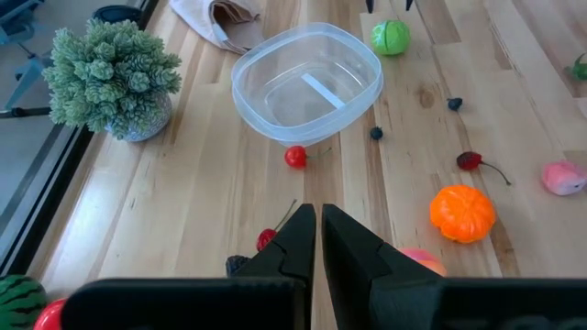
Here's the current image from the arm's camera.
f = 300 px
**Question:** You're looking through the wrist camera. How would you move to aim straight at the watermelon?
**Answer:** 29.2 cm left, 17.4 cm down

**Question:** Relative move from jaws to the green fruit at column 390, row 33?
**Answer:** 11.6 cm right, 9.0 cm up, 34.0 cm forward

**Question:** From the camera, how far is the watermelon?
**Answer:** 30.4 cm

